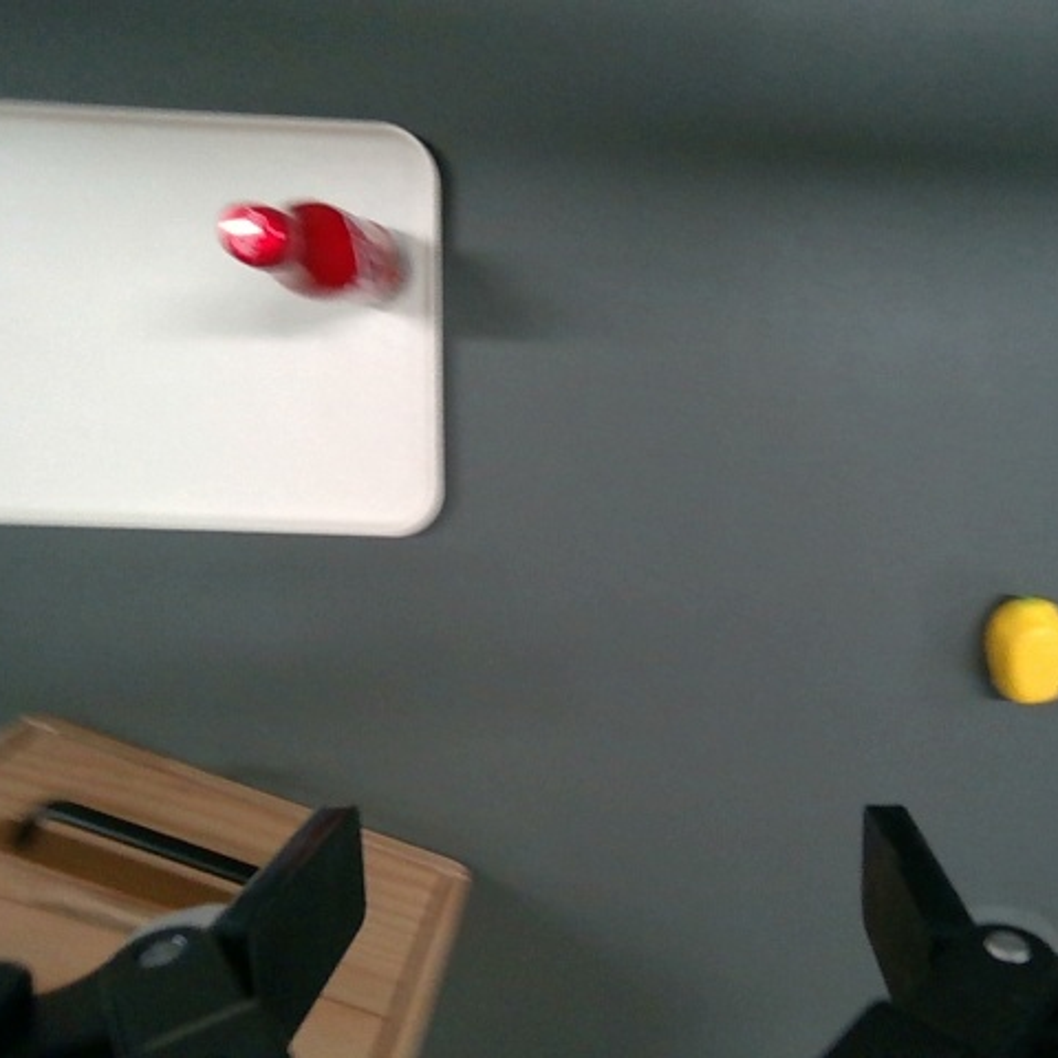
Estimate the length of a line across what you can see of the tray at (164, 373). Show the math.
Real size ≈ 26.8 cm
Opposite edges: (185, 528), (198, 116)
Apparent size = sqrt((198 - 185)^2 + (528 - 116)^2) = 412 px
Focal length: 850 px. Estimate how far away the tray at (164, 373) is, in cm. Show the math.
Distance = focal length * real size / apparent size = 850 * 26.8 / 412 = 55.3 cm
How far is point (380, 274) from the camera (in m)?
0.498
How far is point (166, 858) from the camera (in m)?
0.516
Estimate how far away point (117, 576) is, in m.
0.592
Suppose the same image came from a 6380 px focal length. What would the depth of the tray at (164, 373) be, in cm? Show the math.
Distance = focal length * real size / apparent size = 6380 * 26.8 / 412 = 415.0 cm
